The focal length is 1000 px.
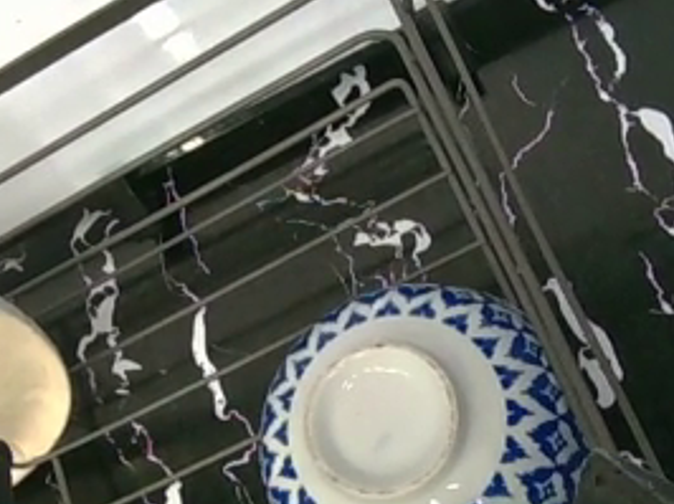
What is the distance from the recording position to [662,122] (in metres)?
0.38

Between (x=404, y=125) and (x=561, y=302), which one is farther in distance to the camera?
(x=404, y=125)

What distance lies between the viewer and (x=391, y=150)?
0.41 m

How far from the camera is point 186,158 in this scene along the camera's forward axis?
0.44 metres

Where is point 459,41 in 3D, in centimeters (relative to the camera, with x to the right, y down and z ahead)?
(5.0, -8.5, 42.0)

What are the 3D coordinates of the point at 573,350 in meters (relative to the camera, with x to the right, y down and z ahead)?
(0.086, 0.037, 0.365)

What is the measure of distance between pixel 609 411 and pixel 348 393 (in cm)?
10.8

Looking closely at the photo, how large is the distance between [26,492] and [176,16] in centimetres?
20.9

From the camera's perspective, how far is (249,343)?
0.41 meters

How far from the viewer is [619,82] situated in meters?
0.39

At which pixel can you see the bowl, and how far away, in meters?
(416, 449), 0.292 meters

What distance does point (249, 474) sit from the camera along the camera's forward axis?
38.8cm

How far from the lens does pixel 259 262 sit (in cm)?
41.6

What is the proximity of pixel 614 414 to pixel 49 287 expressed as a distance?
0.25m

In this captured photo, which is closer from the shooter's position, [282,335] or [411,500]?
[411,500]

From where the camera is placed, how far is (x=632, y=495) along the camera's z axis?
124 mm

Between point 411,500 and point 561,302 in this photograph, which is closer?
point 411,500

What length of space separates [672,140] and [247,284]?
17.5 cm
